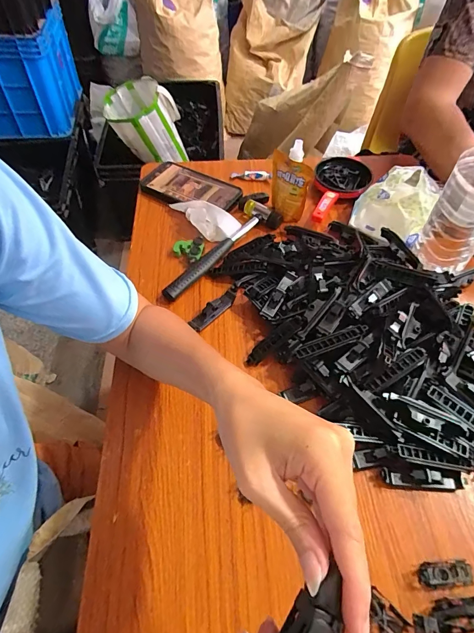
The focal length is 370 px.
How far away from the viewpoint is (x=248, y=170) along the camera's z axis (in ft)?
2.083

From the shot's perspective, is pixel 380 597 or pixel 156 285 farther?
pixel 156 285

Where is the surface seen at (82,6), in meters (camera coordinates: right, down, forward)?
(-0.667, -1.334, 1.582)

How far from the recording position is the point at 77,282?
0.999 ft

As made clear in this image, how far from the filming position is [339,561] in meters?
0.163

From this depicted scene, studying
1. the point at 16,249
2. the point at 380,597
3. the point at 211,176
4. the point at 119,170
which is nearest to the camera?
the point at 16,249

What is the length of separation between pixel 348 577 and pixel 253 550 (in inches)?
7.69

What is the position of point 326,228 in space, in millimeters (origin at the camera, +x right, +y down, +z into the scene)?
(140, -137, 575)

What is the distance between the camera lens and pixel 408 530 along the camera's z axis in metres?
0.339

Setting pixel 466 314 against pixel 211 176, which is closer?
pixel 466 314

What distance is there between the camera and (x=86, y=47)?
1642 millimetres

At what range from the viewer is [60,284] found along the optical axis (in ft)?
0.963

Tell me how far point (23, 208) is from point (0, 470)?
0.222 m

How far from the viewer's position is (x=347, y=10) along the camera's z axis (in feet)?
5.478

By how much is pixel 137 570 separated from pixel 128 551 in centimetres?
1.7

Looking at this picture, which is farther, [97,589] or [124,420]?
[124,420]

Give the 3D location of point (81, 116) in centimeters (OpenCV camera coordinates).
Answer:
(-67.3, -86.2, 158.5)

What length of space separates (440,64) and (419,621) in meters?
0.712

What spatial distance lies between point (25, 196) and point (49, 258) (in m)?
0.047

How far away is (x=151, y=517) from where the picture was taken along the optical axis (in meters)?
0.341

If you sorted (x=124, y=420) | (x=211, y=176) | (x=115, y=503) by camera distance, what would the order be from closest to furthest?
1. (x=115, y=503)
2. (x=124, y=420)
3. (x=211, y=176)

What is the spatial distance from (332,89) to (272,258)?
87.8cm

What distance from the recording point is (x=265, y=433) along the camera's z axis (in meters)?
0.195
